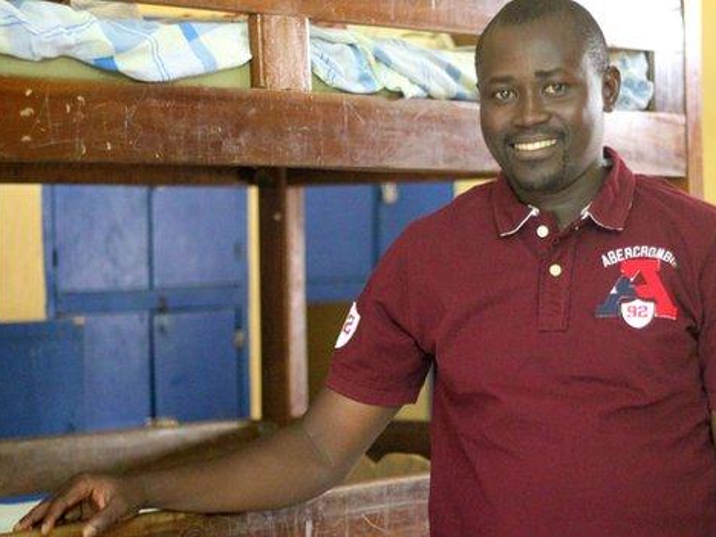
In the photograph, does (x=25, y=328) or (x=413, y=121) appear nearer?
(x=413, y=121)

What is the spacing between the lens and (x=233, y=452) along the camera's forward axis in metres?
1.91

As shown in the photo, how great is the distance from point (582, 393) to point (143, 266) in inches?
133

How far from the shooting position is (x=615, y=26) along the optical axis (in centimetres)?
258

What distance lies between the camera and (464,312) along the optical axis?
67.5 inches

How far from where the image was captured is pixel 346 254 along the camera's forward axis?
216 inches

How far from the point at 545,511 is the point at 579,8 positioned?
658 mm

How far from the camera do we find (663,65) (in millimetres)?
2682

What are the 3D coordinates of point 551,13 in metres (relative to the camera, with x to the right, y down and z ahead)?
(0.25, -0.33, 1.71)

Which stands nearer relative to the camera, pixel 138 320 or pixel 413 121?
pixel 413 121

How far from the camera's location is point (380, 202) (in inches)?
216

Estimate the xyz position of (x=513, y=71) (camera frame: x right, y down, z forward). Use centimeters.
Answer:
(20, -26, 170)

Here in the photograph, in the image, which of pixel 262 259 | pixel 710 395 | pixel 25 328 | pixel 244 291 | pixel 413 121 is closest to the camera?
pixel 710 395

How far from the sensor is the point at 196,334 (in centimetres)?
506

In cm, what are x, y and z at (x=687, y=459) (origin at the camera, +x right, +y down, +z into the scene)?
(42, 24, 165)

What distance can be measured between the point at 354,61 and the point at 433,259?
0.62 meters

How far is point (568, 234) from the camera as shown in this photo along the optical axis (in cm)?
169

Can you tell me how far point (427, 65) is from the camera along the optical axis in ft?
7.80

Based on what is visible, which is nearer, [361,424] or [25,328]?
[361,424]

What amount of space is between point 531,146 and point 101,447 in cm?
178

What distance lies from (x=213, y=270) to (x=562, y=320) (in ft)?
11.6

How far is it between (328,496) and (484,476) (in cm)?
53

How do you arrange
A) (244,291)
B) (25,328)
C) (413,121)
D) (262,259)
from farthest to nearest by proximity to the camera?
1. (244,291)
2. (25,328)
3. (262,259)
4. (413,121)
